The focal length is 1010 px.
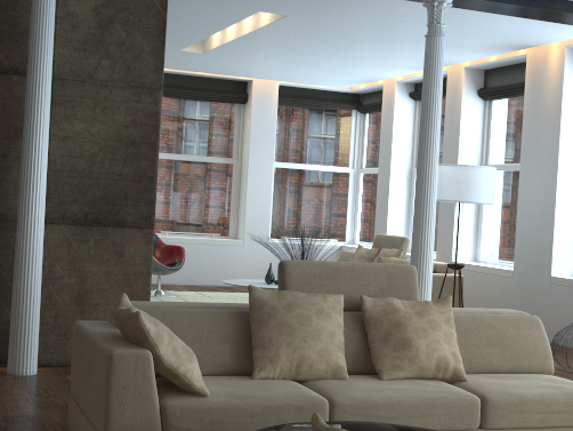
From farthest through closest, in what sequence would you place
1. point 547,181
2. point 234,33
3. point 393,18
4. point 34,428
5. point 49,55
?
point 234,33 → point 547,181 → point 393,18 → point 49,55 → point 34,428

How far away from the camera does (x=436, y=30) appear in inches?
306

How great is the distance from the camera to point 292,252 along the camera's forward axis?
15.0 meters

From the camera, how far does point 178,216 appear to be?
14.7m

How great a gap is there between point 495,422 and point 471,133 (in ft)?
25.1

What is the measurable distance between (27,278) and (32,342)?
1.40 feet

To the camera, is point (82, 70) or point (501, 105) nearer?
point (82, 70)

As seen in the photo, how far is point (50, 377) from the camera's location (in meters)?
6.74

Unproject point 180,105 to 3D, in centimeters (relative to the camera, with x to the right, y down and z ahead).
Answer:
(-152, -158, 1470)

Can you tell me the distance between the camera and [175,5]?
30.7 feet

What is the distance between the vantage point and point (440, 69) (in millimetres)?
7774

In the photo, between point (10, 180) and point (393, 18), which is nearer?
point (10, 180)

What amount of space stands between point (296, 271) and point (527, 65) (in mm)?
6336

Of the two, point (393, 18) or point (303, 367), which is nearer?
point (303, 367)

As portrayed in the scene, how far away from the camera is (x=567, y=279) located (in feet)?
32.4

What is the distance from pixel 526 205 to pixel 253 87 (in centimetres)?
536

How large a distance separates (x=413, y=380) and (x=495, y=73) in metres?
7.50

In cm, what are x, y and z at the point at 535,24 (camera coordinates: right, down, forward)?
(226, -173, 909)

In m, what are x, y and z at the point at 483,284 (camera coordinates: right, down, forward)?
(2.23, 0.77, 11.35)

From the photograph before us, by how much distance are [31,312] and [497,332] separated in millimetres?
3111

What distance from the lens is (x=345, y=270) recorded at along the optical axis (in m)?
5.34

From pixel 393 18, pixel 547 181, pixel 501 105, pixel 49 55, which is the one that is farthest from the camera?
pixel 501 105

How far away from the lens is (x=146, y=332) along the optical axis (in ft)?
14.0
